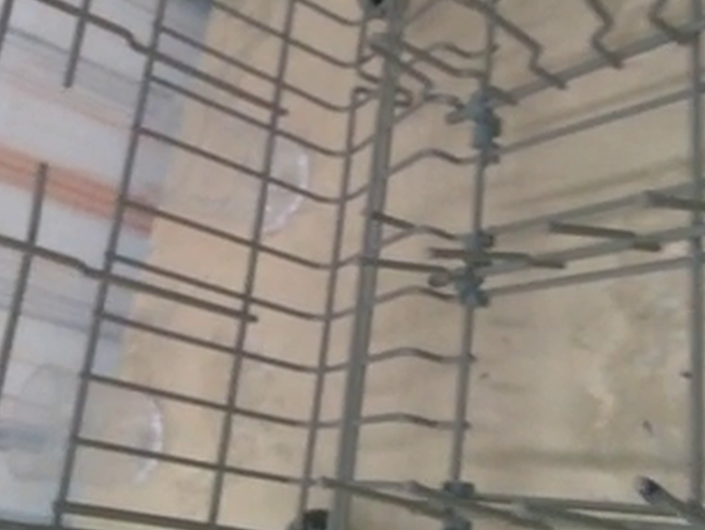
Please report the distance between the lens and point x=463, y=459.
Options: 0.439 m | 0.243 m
0.439 m
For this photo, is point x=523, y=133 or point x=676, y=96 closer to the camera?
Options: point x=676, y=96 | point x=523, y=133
point x=676, y=96
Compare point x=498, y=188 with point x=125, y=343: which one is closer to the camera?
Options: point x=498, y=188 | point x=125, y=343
point x=498, y=188
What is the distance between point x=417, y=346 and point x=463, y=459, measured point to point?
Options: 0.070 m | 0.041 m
0.070 m
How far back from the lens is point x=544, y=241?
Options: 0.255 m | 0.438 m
0.438 m
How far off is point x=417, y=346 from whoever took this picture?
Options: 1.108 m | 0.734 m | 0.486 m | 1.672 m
0.486 m
